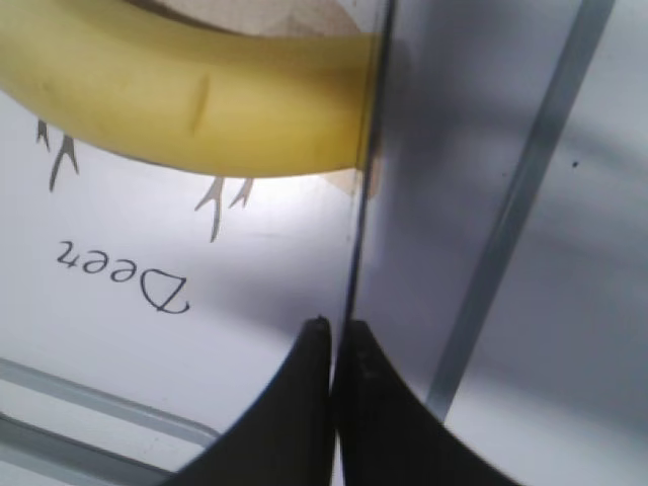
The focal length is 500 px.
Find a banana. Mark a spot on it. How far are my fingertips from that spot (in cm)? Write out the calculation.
Where the fingertips would meet: at (336, 361), depth: about 12.0 cm
Banana: at (143, 85), depth: about 10.3 cm
Ahead = object depth - fingertip depth = 10.3 - 12.0 = -1.7 cm
Right of the fingertips: about -4.0 cm
Down from the fingertips: about -6.2 cm
Distance = sqrt(ahead^2 + right^2 + down^2) = sqrt((-1.7)^2 + (-4.0)^2 + (-6.2)^2) = 7.6 cm
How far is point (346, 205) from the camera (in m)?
0.138
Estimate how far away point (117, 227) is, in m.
0.145
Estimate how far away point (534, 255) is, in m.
0.143
